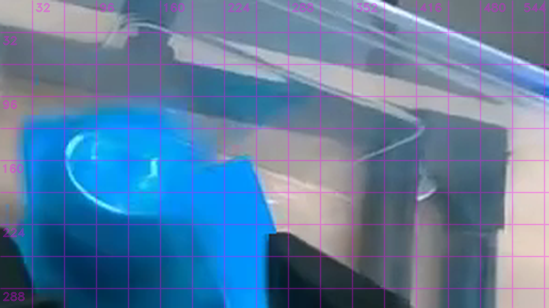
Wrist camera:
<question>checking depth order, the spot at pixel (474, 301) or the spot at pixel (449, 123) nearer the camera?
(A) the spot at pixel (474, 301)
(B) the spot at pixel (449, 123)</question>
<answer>B</answer>
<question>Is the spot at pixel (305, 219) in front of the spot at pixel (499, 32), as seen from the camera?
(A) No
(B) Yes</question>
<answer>B</answer>
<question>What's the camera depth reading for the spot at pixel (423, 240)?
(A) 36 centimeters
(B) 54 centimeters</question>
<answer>A</answer>
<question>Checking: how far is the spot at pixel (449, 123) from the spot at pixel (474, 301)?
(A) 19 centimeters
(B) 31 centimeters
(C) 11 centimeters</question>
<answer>C</answer>
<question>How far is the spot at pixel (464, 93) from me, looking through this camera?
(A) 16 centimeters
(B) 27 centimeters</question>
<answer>B</answer>
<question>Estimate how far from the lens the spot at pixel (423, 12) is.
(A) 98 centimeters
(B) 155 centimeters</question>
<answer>B</answer>
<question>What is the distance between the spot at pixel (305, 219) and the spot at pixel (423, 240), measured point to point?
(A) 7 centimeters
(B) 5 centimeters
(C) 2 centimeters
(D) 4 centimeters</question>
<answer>A</answer>
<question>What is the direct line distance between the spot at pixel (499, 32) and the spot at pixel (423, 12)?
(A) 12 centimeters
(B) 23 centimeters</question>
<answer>B</answer>
